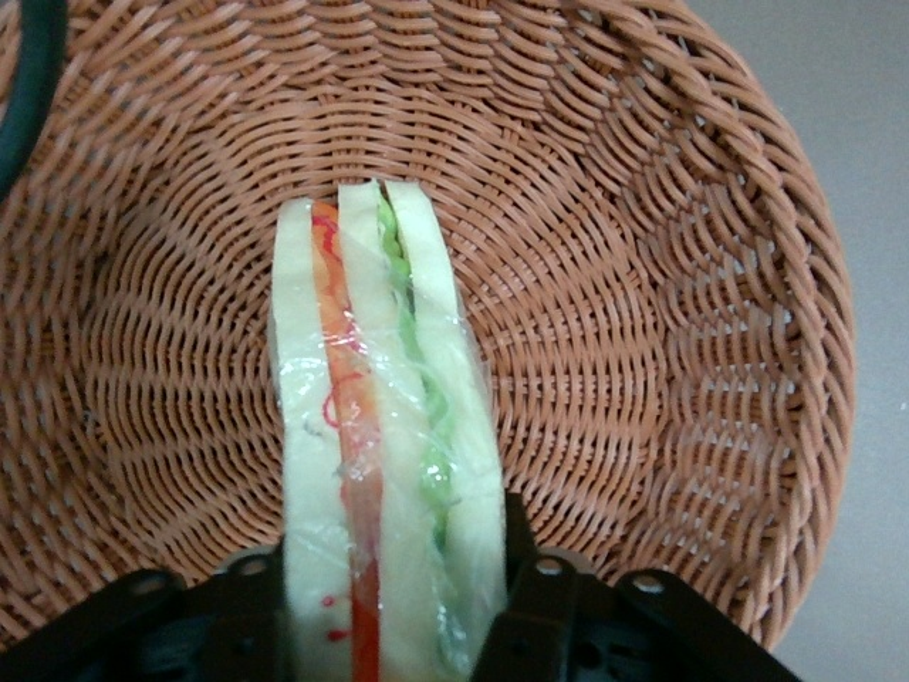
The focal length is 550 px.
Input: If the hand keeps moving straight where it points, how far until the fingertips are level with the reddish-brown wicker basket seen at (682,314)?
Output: 3.4 cm
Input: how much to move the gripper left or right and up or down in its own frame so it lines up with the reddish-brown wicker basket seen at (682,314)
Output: 8.9 cm to the right, 5.9 cm up
